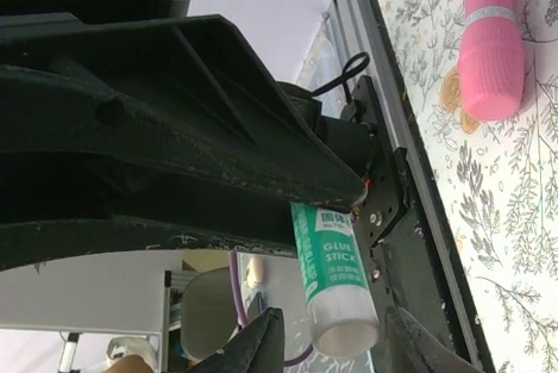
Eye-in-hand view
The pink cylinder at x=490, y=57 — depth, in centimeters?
It's roughly 33.6 cm from the lens.
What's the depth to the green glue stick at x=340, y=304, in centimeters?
14.3 cm or so.
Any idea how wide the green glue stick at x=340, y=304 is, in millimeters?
It's about 18 mm across.
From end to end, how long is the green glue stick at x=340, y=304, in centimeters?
It measures roughly 4.8 cm.
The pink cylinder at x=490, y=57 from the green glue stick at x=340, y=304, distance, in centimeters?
I get 25.9 cm.
